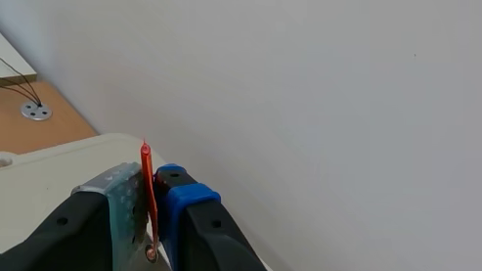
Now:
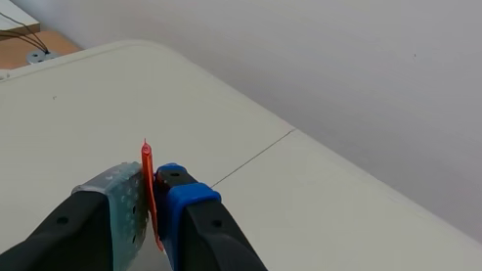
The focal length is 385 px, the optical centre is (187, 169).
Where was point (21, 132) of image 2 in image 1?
[18, 220]
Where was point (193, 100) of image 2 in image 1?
hidden
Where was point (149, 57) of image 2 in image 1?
[130, 153]
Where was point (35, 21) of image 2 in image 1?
[33, 71]
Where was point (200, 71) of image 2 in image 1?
hidden
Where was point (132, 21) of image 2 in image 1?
[121, 98]
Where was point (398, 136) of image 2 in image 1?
[320, 249]
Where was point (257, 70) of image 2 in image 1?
[219, 169]
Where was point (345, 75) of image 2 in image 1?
[286, 193]
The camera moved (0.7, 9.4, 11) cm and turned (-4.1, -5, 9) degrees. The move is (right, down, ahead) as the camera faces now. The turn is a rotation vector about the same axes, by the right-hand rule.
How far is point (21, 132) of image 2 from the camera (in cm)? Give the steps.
Match in image 1: (18, 220)
Lens distortion: small
Without the rotation = (18, 220) rotated by (4.1, 5, -9) degrees = (65, 213)
Shift in y = 213 - 132 = 81 px
Pixels from centre = 213 - 169 = 44 px
Depth = (focal length * move down - pixels from centre * move ahead) / shift = (385 * 9.4 - 44 * 11) / 81 = (3619 - 484) / 81 = 3135 / 81 = 38.7 cm
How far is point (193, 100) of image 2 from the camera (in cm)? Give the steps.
Match in image 1: hidden, so can't triangulate
Depth ~ 47.3 cm
